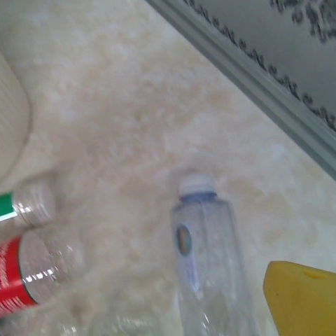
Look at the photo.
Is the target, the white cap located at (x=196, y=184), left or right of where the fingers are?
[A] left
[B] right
[B] right
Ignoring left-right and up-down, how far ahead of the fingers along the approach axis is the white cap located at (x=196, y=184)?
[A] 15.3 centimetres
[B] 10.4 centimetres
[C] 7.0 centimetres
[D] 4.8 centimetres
[A] 15.3 centimetres
